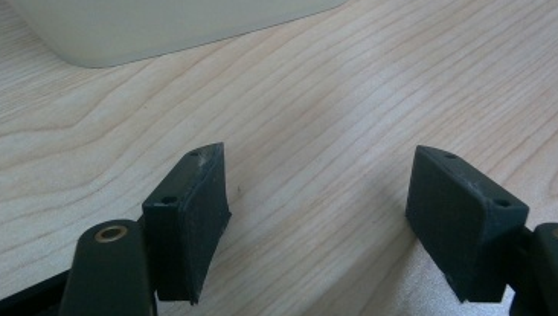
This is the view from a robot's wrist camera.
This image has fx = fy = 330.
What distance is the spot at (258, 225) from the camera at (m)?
I'd estimate 0.106 metres.

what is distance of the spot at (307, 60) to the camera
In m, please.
0.136 metres or so.

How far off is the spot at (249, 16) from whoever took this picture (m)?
I'd estimate 0.135 metres.

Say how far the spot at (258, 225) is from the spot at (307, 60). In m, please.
0.071 metres or so.

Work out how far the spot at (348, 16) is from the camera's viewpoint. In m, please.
About 0.147 metres.

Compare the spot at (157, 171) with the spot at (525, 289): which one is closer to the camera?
The spot at (525, 289), by the look of it.

